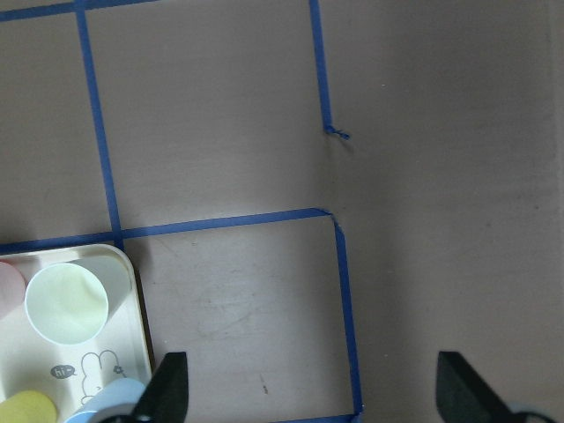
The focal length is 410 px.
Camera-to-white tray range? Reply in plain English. The range from the camera to the white tray is 45.1 centimetres.
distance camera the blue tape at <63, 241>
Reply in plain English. The blue tape at <63, 241> lies at roughly 43.4 centimetres from the camera.
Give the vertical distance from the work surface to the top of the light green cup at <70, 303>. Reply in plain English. The top of the light green cup at <70, 303> is 7.0 centimetres above the work surface.
